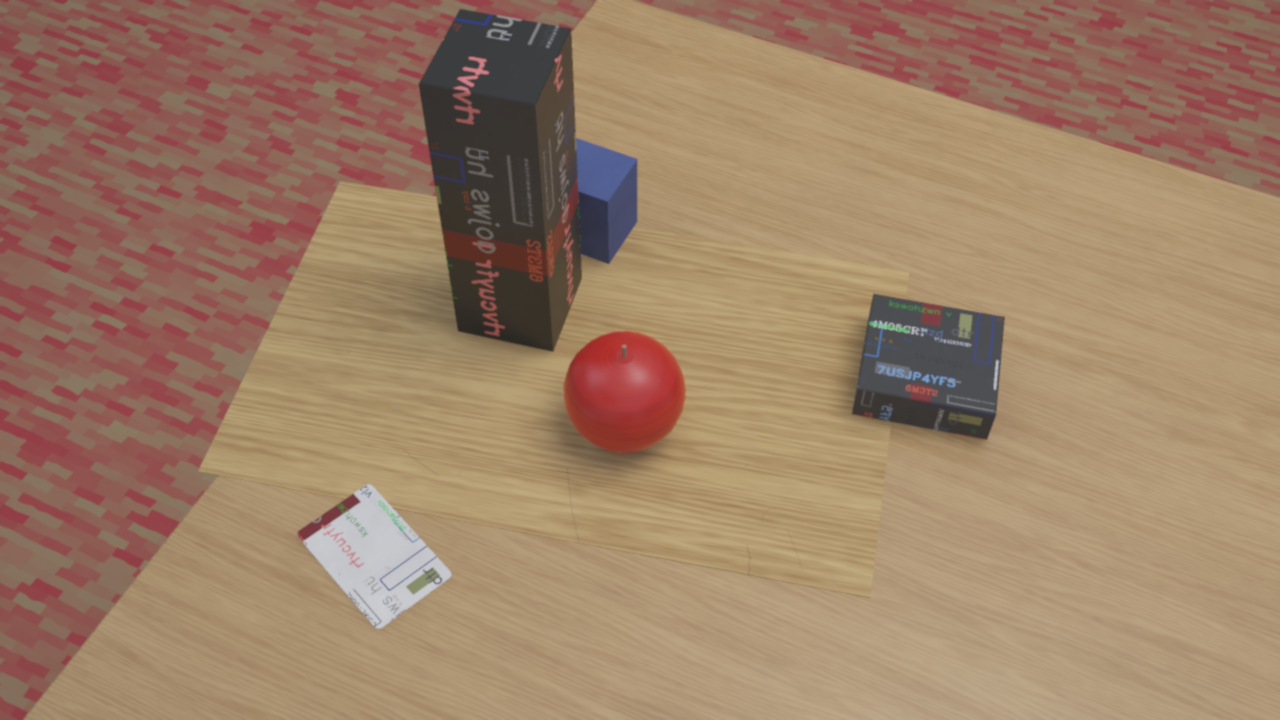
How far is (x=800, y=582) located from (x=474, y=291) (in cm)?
27.7

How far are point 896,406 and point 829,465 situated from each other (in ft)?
0.187

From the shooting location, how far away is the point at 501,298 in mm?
872

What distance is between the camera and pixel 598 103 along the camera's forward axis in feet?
3.464

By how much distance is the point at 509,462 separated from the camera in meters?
0.849

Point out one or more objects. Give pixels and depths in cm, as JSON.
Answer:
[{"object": "box", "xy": [506, 174], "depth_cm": 78.1}]

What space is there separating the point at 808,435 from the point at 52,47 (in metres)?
2.087

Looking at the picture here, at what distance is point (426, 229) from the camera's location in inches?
38.24

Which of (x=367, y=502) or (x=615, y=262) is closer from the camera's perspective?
(x=367, y=502)

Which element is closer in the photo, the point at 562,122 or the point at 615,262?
the point at 562,122

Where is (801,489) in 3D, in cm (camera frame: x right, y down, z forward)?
(10.0, 8.0, 83.8)

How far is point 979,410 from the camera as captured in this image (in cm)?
84.1

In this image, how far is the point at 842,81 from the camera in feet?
3.521

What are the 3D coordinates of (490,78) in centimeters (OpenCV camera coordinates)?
(-8.2, -15.4, 74.5)

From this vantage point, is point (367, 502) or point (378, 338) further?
point (378, 338)

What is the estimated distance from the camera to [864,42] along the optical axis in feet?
8.179

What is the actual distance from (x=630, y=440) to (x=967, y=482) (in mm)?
213

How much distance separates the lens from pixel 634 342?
82.2cm
